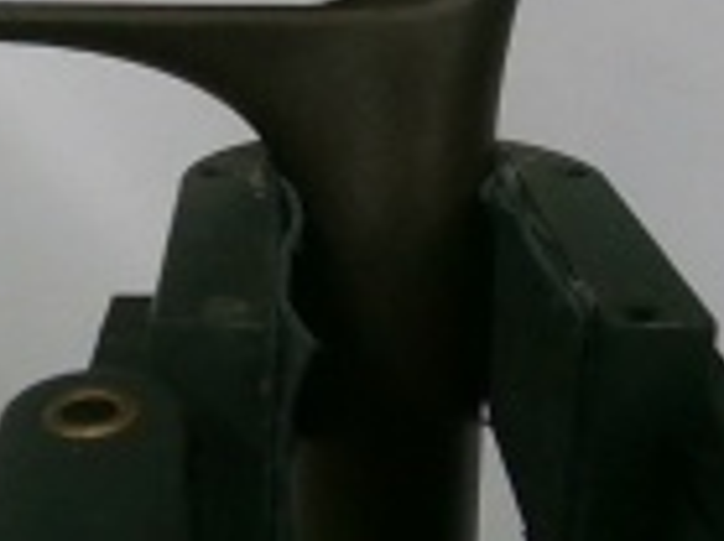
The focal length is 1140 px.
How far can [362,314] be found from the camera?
0.314ft

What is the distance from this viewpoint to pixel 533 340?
0.280 ft

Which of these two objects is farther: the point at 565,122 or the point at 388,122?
the point at 565,122

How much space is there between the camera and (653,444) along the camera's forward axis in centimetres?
7.7

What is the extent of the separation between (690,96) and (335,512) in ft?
0.505

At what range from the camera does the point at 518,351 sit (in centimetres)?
9.0

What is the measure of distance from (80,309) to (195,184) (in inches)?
4.19

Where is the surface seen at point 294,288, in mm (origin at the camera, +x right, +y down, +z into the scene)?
(-6, 1, 96)

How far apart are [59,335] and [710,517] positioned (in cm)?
14.1

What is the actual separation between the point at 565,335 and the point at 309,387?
0.087 feet

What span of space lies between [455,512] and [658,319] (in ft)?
0.107

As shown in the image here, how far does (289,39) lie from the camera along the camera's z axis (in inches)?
3.64

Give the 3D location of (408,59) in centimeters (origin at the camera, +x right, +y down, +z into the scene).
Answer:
(0.4, -1.7, 9.3)

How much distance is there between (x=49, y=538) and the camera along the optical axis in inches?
2.35

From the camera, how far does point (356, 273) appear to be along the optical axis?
0.313 feet

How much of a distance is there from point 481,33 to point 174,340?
39 millimetres

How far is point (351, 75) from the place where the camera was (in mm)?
93

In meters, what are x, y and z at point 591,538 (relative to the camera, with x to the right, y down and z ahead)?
(0.015, 0.018, 0.079)

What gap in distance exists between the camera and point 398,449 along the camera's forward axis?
0.097 meters
